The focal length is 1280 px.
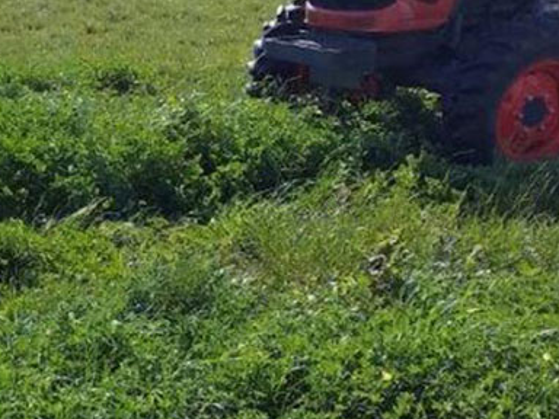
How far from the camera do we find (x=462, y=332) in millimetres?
4381

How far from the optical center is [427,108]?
7.57 metres

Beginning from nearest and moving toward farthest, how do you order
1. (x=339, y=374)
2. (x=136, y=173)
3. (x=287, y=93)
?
(x=339, y=374) → (x=136, y=173) → (x=287, y=93)

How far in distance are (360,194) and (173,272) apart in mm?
1646

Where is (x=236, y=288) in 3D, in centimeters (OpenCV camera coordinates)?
(-17, 31, 500)

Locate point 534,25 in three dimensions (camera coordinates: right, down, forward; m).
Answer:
(1.37, -0.99, 6.93)

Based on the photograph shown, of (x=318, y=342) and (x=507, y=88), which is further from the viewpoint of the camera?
(x=507, y=88)

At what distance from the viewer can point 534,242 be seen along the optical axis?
557 centimetres

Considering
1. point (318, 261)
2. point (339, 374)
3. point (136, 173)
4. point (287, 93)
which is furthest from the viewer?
point (287, 93)

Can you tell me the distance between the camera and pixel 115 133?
21.8 feet

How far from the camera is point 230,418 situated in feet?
12.9

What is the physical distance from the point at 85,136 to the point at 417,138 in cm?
187

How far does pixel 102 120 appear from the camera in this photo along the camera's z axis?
6.83m

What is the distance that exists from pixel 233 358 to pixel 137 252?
159cm

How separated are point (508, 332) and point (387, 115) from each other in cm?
307

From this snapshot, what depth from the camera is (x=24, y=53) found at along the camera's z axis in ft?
34.5

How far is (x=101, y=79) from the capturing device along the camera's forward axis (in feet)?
29.0

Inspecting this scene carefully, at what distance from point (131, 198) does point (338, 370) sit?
2.46 m

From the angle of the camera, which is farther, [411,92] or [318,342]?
[411,92]

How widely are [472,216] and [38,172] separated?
2.08 m

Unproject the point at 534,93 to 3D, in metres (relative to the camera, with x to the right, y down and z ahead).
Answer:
(1.40, -0.64, 7.12)

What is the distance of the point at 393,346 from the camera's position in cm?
424

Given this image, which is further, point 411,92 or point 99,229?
point 411,92
